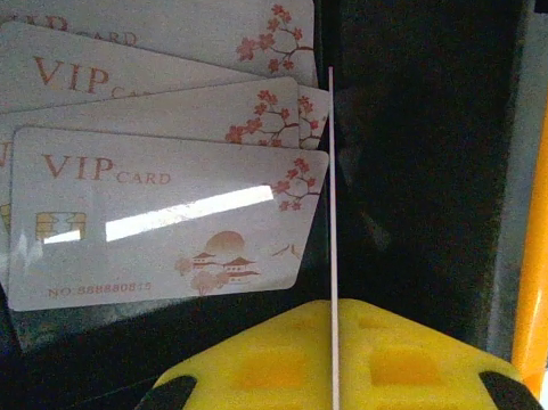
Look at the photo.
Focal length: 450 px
Query: What is the maximum extent of the thin white card seen at (x=123, y=219), in centimetres?
Result: 8 cm.
Query: nearer the camera? the thin white card seen at (x=123, y=219) or the pale credit card seen at (x=47, y=67)
Result: The pale credit card.
Query: Between the thin white card seen at (x=123, y=219) and the pale credit card seen at (x=47, y=67), what's the distance, in centimetres?
Result: 4 cm.
